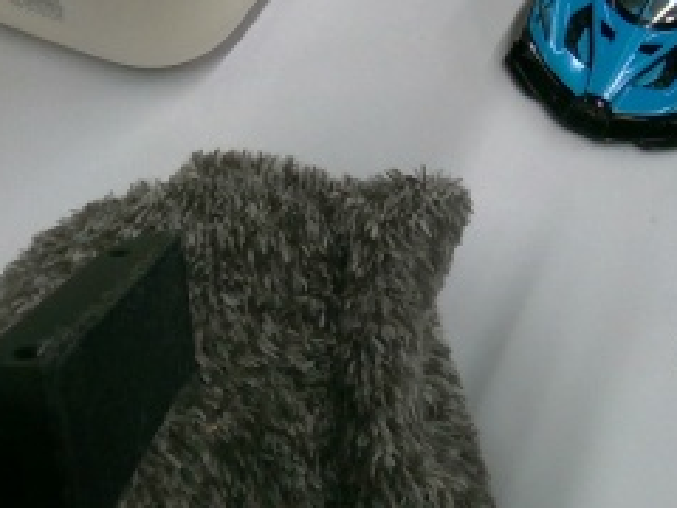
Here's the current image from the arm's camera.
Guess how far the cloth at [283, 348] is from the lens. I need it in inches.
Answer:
About 5.7 inches.
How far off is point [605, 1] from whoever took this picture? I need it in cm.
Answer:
About 18.9 centimetres.
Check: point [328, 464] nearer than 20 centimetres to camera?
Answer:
Yes.
